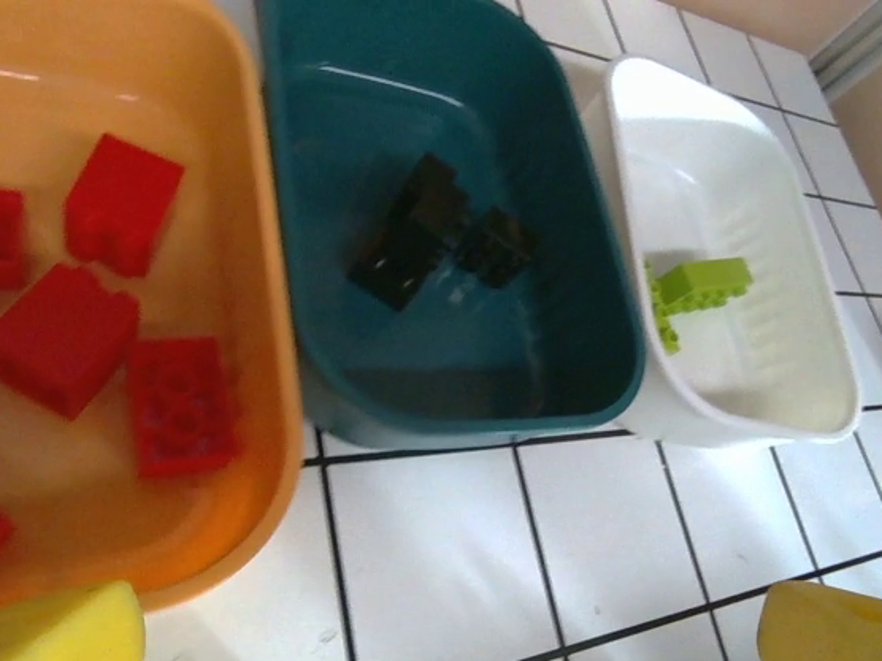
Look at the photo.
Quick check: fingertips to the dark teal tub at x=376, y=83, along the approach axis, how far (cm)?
approximately 32.8 cm
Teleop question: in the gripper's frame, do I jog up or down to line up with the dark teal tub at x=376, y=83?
up
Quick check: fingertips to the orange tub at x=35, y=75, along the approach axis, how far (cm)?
approximately 22.7 cm
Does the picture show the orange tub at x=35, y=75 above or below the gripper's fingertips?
above
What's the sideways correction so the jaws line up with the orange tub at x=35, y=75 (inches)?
left by 6.9 in
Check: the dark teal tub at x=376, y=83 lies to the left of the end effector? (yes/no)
yes
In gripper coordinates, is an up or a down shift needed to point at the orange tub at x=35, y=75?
up
